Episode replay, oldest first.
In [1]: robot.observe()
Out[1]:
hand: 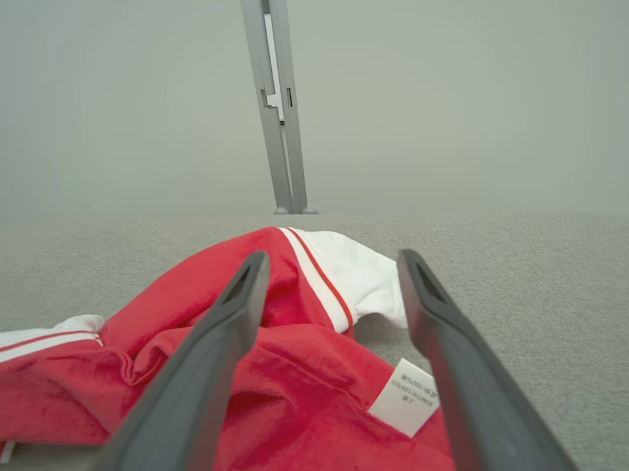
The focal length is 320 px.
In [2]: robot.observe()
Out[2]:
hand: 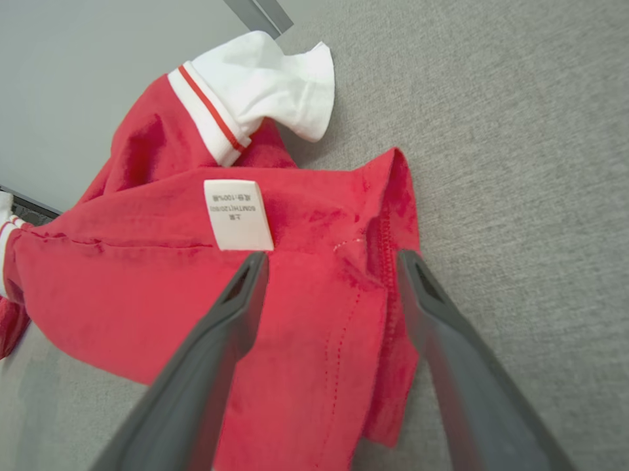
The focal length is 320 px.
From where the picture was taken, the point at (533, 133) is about 118 mm away.
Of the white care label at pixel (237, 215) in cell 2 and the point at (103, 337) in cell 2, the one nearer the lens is the white care label at pixel (237, 215) in cell 2.
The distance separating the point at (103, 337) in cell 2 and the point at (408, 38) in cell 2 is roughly 244 mm.
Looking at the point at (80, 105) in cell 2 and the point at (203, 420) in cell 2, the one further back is the point at (80, 105) in cell 2.
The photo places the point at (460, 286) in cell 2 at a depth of 112 mm.
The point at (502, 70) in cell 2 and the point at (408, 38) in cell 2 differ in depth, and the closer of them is the point at (502, 70) in cell 2.
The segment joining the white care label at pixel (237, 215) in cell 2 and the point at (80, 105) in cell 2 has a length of 893 mm.
